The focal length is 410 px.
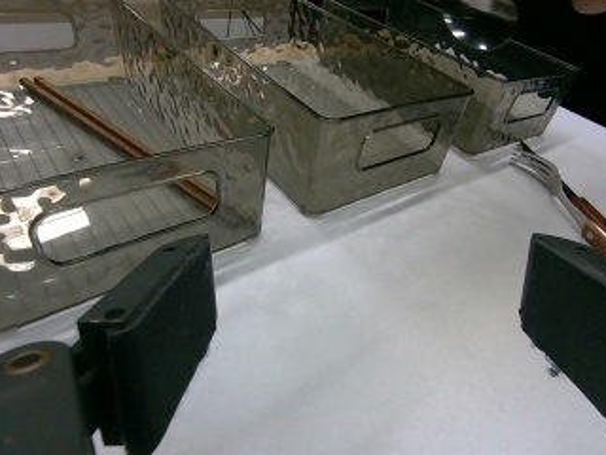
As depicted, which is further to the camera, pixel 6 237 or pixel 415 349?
pixel 415 349

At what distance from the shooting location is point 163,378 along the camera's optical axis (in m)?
0.08

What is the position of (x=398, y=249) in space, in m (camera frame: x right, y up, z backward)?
(0.066, -0.015, -0.278)

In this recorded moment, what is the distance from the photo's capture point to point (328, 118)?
0.24m

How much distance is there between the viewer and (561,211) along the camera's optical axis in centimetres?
34.1

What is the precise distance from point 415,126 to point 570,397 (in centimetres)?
21.3

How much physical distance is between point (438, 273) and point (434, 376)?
0.08 metres

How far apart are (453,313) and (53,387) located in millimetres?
222

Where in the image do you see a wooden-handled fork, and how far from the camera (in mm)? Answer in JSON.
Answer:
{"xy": [589, 220], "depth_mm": 308}

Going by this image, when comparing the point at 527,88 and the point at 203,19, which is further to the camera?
the point at 203,19

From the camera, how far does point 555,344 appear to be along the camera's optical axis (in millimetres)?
82

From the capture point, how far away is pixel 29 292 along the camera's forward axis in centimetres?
19.4

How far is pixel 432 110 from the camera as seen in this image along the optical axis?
0.29 m

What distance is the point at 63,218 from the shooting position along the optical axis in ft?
0.85

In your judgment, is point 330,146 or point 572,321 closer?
point 572,321

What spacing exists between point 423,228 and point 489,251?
0.165 feet

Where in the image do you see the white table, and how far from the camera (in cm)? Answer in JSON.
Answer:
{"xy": [391, 313], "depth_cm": 23.5}

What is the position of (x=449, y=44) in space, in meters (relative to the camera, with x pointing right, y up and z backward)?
(0.194, 0.241, -0.526)

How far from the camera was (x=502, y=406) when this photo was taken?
7.79 inches
